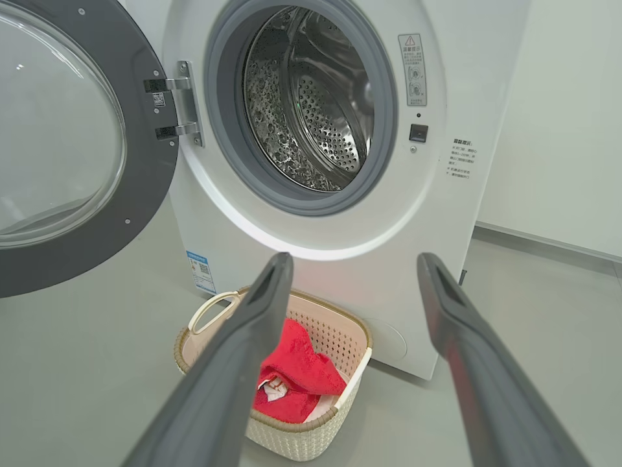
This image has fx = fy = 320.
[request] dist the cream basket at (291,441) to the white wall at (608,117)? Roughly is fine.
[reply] 977mm
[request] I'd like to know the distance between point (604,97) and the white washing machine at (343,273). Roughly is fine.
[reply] 772mm
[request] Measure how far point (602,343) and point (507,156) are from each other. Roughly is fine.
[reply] 529mm
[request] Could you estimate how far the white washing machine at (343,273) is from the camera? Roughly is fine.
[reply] 514mm
